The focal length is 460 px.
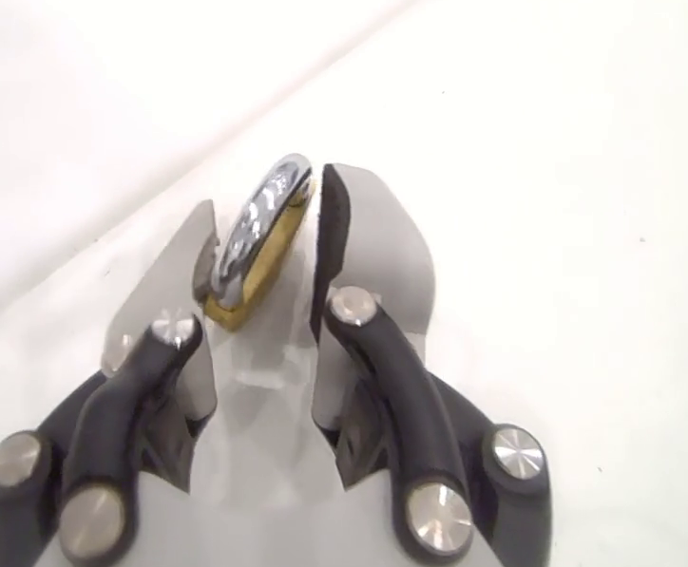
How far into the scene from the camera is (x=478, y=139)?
163 mm

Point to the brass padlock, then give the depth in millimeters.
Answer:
[251, 252], 100 millimeters

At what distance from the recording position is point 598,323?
0.160 metres

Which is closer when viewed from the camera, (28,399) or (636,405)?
(28,399)

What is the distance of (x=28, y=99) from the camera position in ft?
0.454

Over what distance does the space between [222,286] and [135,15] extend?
12.2 cm

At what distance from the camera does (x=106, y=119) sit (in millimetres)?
142

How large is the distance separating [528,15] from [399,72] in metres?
0.061

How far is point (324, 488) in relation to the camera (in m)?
0.141

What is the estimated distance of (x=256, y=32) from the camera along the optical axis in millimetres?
155

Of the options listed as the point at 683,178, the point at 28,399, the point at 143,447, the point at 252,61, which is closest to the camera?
the point at 143,447

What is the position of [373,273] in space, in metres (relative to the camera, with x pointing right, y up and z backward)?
(0.005, 0.002, -0.084)

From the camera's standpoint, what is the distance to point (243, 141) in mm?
149

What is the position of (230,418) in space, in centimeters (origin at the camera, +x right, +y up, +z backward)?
(-3.4, -4.0, -13.9)

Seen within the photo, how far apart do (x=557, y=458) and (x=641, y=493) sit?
0.029 m

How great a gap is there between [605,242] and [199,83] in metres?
0.151

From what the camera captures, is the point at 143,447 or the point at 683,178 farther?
the point at 683,178

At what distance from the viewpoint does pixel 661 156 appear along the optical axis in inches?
6.84
